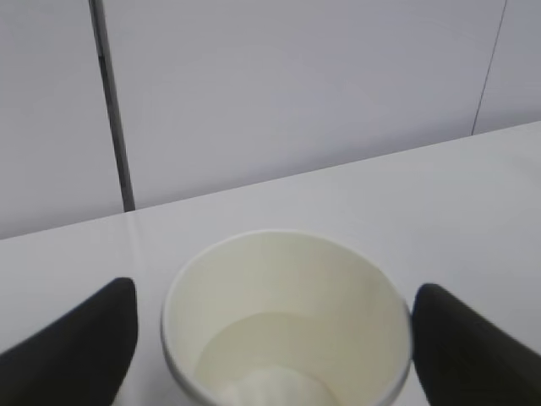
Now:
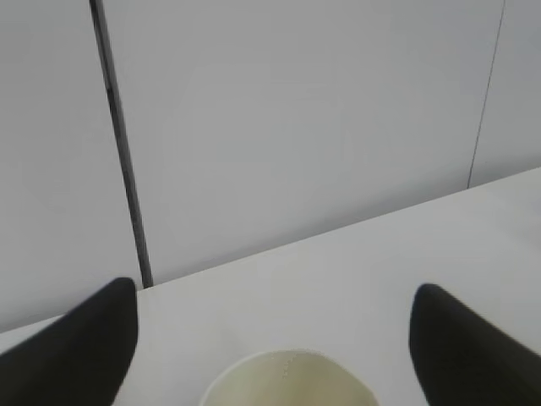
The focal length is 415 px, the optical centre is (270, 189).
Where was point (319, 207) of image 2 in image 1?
[316, 142]
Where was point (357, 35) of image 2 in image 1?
out of view
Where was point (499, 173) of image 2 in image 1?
[504, 126]
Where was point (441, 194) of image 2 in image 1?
[443, 142]
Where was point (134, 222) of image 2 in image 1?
[115, 135]
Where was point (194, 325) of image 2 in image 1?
[177, 244]
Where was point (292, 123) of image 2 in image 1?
[292, 40]
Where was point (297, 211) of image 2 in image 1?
[293, 143]
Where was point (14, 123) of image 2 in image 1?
out of view
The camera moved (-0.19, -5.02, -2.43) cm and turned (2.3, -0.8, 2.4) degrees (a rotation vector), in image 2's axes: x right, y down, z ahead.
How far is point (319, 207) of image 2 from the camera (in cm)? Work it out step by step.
In image 1: (316, 142)
Lens distortion: small
Without the rotation = (316, 142) rotated by (-2.3, 0.8, -2.4) degrees = (320, 157)
Shift in y = 157 - 207 = -50 px
Pixels from centre = 157 - 189 = -32 px
Depth = (focal length * move down - pixels from centre * move ahead) / shift = (415 * (-5.02) - (-32) * (-2.43)) / (-50) = (-2083.3 - 77.76) / (-50) = -2161.06 / (-50) = 43.2 cm
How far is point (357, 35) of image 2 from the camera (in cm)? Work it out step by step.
In image 1: out of view, so can't triangulate
Estimated depth ≈ 36.0 cm
